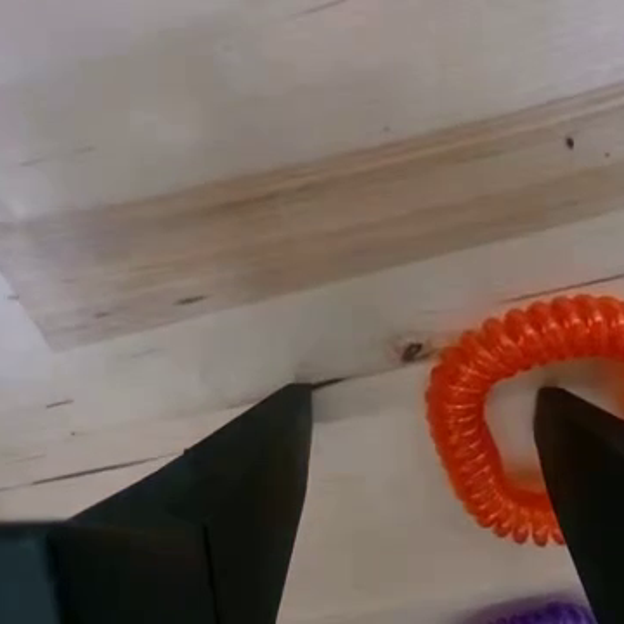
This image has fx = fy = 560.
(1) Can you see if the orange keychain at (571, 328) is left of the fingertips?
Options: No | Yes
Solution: No
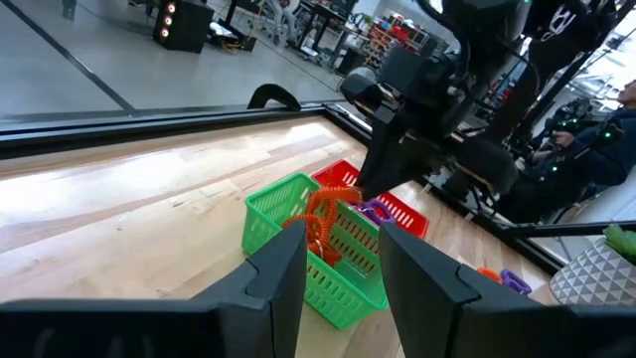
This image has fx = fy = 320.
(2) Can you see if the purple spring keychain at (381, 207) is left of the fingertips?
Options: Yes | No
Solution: No
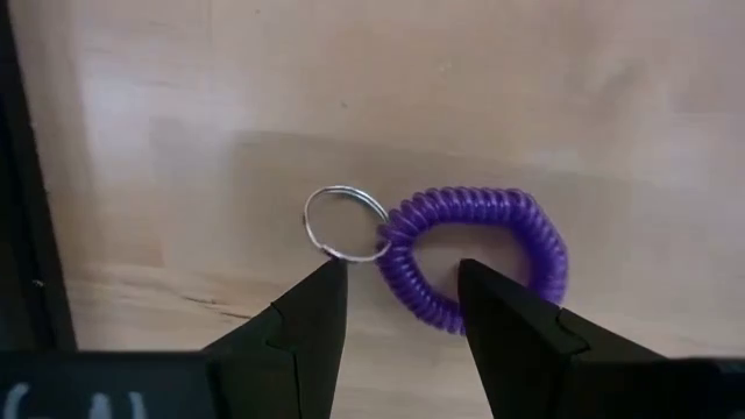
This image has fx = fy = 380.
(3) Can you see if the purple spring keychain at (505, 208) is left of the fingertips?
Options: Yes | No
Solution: No
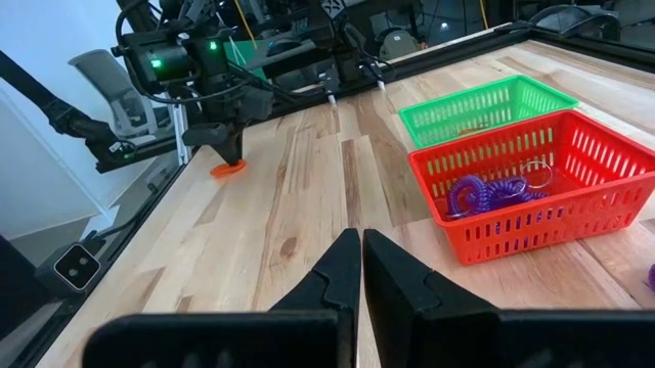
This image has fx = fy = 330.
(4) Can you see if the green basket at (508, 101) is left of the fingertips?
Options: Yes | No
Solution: No
